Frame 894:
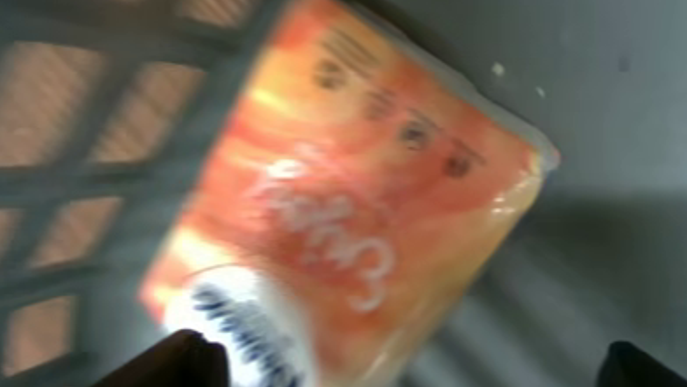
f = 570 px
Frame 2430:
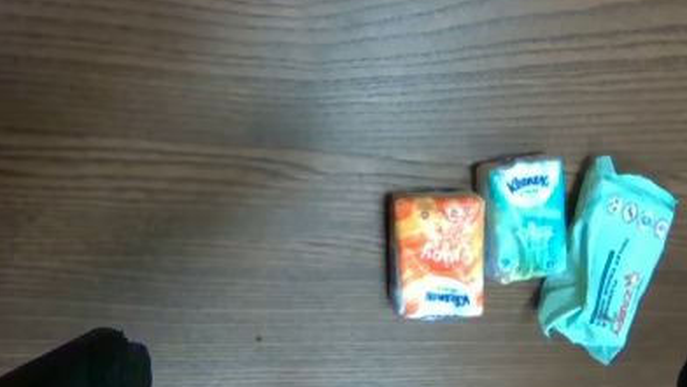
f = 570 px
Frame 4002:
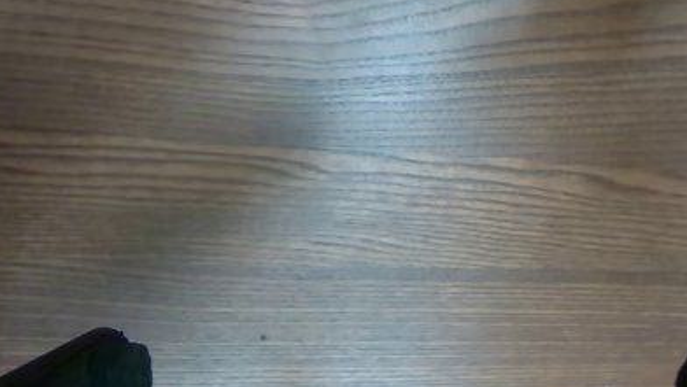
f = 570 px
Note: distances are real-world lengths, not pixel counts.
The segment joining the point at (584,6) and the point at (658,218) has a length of 0.16 metres.
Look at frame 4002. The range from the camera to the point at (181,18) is 0.31 metres.
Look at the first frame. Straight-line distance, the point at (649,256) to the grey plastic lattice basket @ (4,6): 0.11 metres.
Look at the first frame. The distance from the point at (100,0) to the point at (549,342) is 0.10 metres.
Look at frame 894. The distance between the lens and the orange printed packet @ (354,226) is 0.10 metres.
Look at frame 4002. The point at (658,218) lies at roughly 0.38 metres from the camera.
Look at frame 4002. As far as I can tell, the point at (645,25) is 0.35 metres from the camera.
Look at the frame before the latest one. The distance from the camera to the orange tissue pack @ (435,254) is 0.33 metres.
